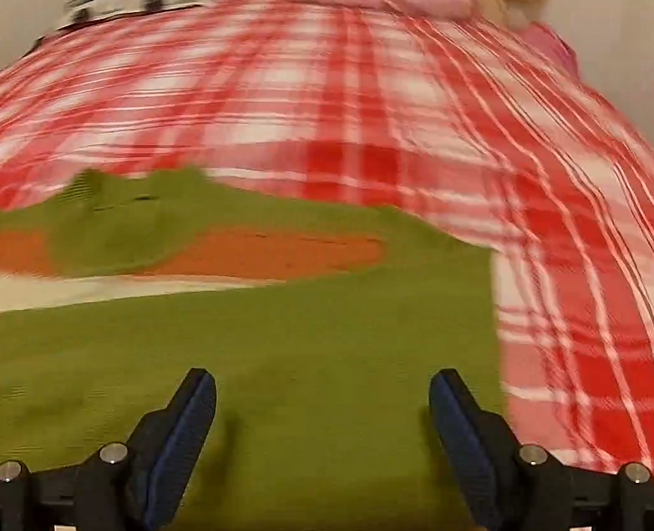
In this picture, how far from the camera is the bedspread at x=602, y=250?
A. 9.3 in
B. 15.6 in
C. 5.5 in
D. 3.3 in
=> A.
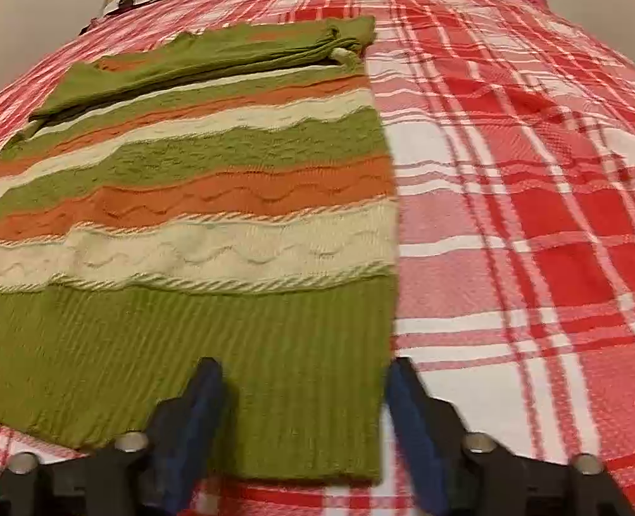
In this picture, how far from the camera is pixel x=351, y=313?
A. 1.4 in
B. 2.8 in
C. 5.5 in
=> C.
